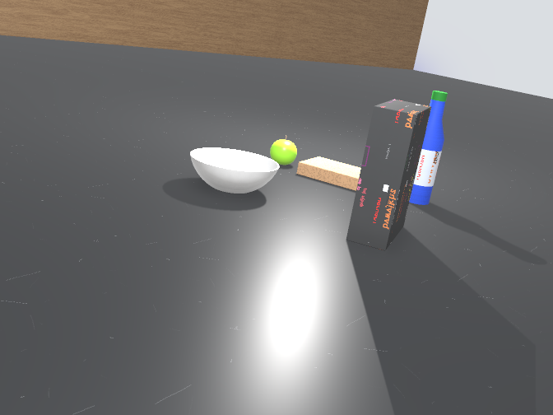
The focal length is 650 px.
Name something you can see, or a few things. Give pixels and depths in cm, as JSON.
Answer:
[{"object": "bowl", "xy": [236, 162], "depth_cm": 131.0}, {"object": "box", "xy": [388, 172], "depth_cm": 101.4}, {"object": "bottle", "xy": [429, 151], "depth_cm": 132.8}]

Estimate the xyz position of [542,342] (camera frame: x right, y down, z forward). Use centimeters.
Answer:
(32.9, 16.7, 81.1)

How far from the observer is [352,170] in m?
1.435

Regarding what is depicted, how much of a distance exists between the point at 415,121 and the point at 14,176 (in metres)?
0.666

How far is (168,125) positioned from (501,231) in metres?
0.896

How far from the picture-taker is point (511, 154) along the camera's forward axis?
7.229 feet

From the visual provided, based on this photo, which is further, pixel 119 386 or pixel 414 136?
pixel 414 136

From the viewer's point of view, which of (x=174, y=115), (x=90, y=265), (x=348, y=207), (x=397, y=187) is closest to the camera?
(x=90, y=265)

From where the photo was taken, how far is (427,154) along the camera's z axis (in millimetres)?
1330

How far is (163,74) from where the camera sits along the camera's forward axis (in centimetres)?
275.1

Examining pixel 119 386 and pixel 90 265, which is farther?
pixel 90 265

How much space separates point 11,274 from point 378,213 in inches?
21.78

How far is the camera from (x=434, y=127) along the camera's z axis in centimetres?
132.2

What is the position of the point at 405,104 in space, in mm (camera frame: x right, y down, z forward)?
(213, -170, 1081)

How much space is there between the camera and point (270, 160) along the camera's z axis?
4.206 feet

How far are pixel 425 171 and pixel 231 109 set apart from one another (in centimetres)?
95.6

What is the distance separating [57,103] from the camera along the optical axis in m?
1.769

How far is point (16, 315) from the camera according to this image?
660 millimetres
